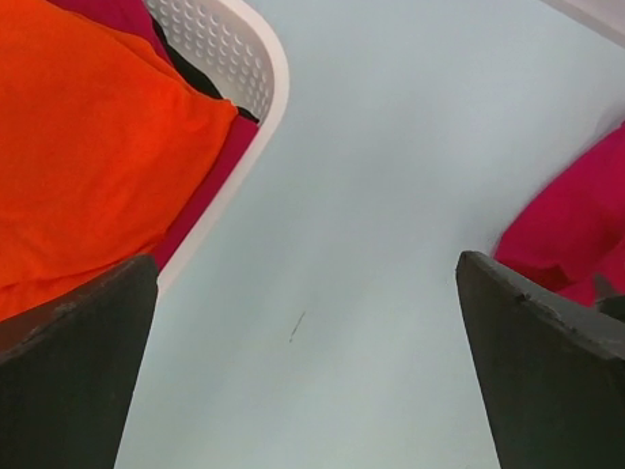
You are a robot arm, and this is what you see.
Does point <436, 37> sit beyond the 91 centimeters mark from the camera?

No

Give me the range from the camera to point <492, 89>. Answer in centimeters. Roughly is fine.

Around 47 centimeters.

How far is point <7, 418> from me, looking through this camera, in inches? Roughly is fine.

It's roughly 3 inches from the lens.

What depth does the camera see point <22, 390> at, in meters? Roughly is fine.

Point <22, 390> sits about 0.08 meters away.

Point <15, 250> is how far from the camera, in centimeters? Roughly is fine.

Point <15, 250> sits about 30 centimeters away.

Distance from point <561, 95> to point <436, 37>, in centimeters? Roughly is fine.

Best guess: 13 centimeters.

